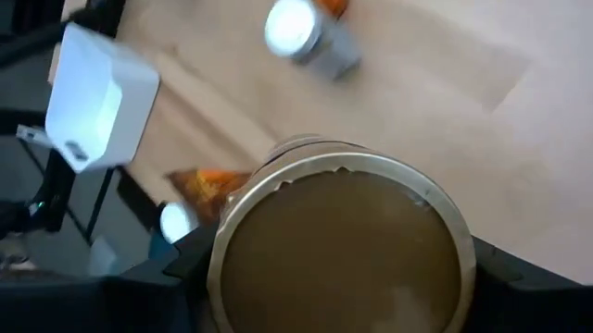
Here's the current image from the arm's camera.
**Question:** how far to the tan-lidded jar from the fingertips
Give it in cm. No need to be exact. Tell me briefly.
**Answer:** The gap from the gripper tips to the tan-lidded jar is around 4 cm.

